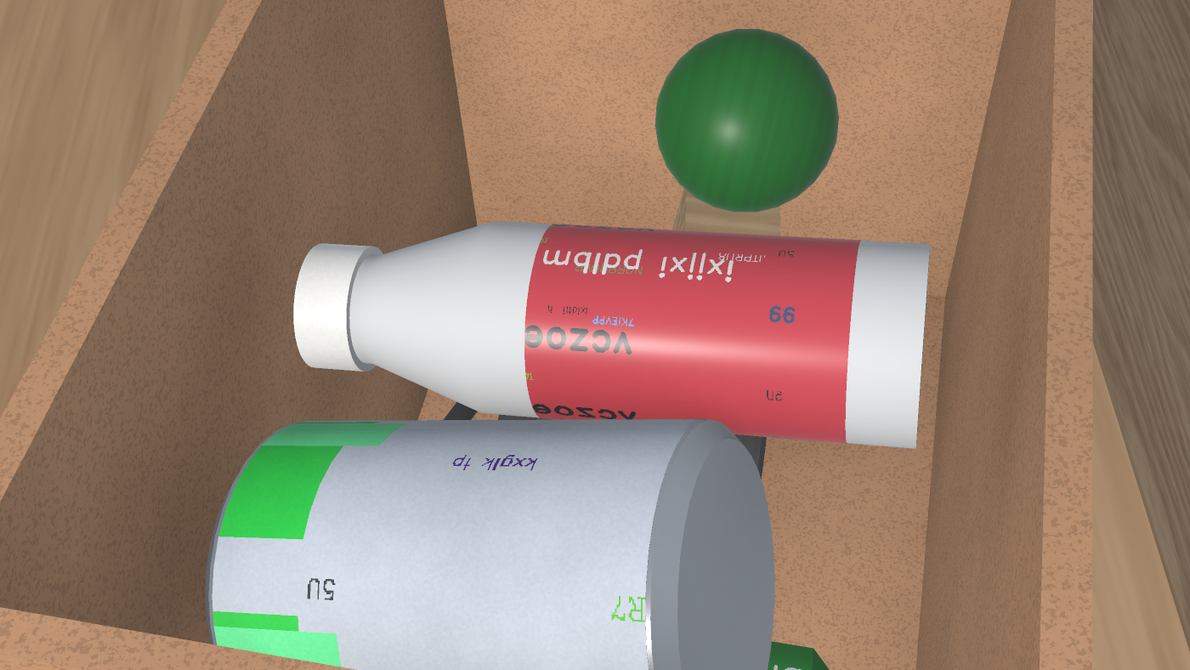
In terms of distance to the camera, which is greater: the ball at (746, 120) or the spot at (760, 265)?
Answer:
The ball at (746, 120).
Give me the depth of the bottle at (636, 326). Measure in cm. No need to be exact.
Answer:
32 cm.
Could you work out the distance between the bottle at (636, 326) and the spot at (369, 508)? Measure in cm. No need to be exact.
Answer:
7 cm.
What distance separates the spot at (774, 53) from the spot at (1039, 71)? Measure in cm. No need to be exact.
Answer:
10 cm.
What's the distance from my viewpoint to the spot at (578, 26)? Measure in cm. No need to be exact.
Answer:
50 cm.
Distance, the ball at (746, 120) to the spot at (760, 265)? Measure in cm. No need to be exact.
Answer:
13 cm.
